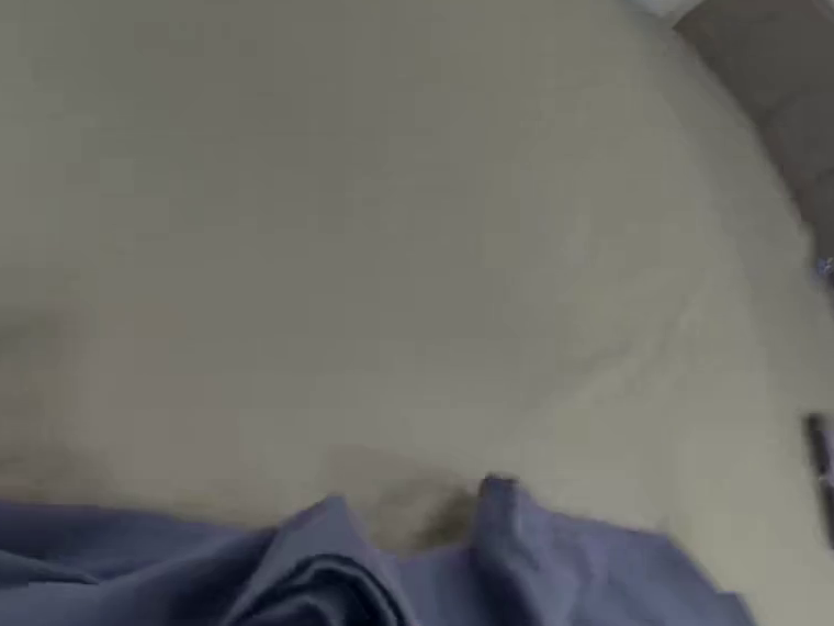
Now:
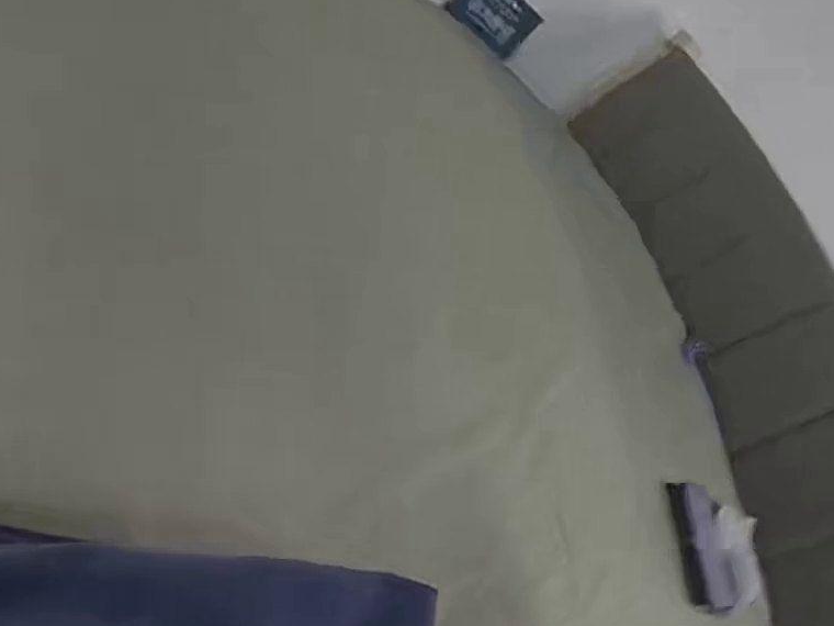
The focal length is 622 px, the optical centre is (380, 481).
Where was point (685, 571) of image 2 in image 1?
[823, 512]
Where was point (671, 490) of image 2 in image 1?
[809, 422]
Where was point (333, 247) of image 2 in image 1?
[448, 157]
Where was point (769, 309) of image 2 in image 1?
out of view
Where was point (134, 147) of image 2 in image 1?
[213, 57]
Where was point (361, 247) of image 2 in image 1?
[478, 156]
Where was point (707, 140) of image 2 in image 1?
[821, 44]
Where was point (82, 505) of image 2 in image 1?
[178, 467]
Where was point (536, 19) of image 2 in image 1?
out of view
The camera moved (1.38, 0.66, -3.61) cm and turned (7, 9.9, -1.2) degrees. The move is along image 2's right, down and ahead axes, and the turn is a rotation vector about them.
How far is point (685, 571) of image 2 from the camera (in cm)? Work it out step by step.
Match in image 1: (823, 512)
Lens distortion: too large to triangulate
Depth by eye ≈ 62.5 cm
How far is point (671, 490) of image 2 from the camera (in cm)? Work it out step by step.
Match in image 1: (809, 422)
Lens distortion: too large to triangulate
Depth by eye ≈ 66.1 cm
